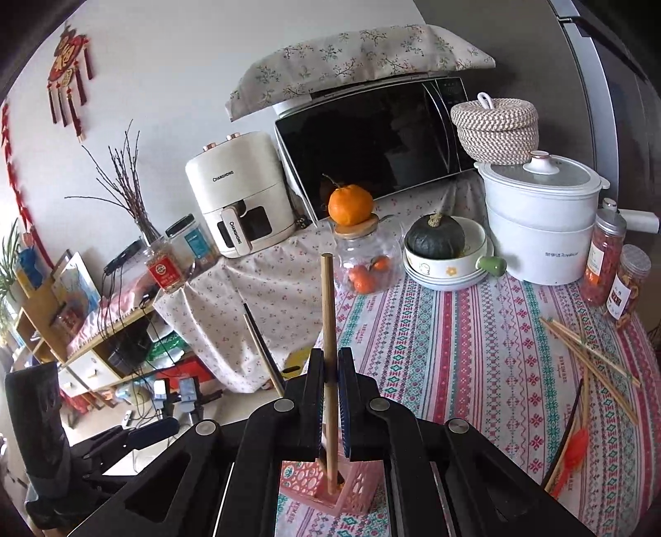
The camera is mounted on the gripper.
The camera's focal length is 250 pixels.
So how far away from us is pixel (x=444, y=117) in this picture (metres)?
0.429 m.
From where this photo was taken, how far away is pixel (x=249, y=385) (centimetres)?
70.3 cm.
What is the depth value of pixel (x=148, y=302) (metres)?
0.657 m.
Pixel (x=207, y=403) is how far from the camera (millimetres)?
808 mm.
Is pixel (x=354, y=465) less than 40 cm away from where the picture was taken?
Yes.
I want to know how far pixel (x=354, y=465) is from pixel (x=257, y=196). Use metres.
0.559 m.
